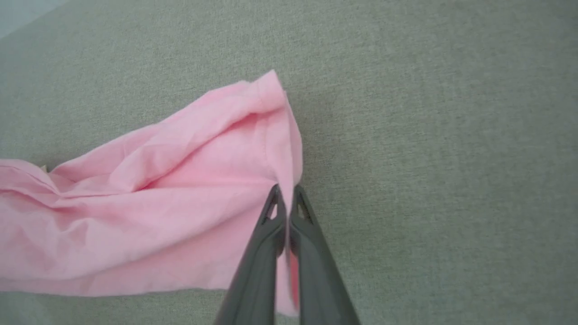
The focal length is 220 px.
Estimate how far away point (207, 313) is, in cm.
15.5
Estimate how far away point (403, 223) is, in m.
0.137
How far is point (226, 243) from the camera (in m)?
0.148
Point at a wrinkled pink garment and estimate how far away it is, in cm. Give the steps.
Position in the image: (129, 224)
Edge pixels: (124, 134), (175, 289)
Span in pixels = sqrt((175 - 124)**2 + (289 - 134)**2) = 163 px
Actual span ~ 12.4 cm
Distance = focal length * actual span / span in pixels = 220 * 12.4 / 163 = 16.7 cm
